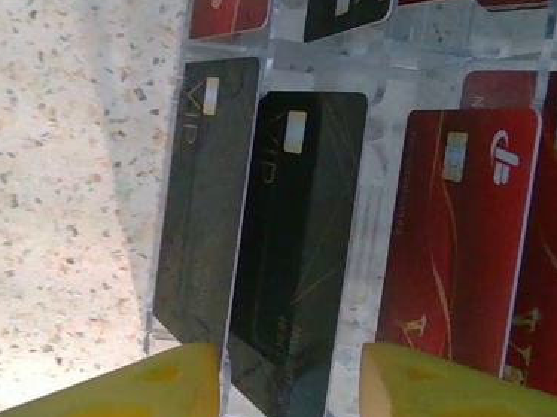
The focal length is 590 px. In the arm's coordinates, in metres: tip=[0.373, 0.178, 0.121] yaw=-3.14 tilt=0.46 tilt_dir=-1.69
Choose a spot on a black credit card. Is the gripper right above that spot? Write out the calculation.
Black credit card: at (301, 243)
Spot straight below the gripper: (275, 294)
Gap right in the picture: about 0.006 m
Gap up in the picture: about 0.013 m
Picture right, in the arm's axes = (cos(yaw), sin(yaw)) = (cos(-3.14), sin(-3.14)) = (-1.000, -0.002)
Picture up, in the arm's axes = (-sin(yaw), cos(yaw)) = (0.002, -1.000)
Move = gap right * picture right + gap up * picture up = 0.006 * (-1.000, -0.002) + 0.013 * (0.002, -1.000) = (-0.006, -0.013) m
Target = tip + move = (0.373, 0.178) + (-0.006, -0.013) = (0.367, 0.165) m
Distance to move = sqrt((-0.006)^2 + (-0.013)^2) = 0.014 m
Lined up (within 0.02 m)? 0.014 < 0.02, so yes
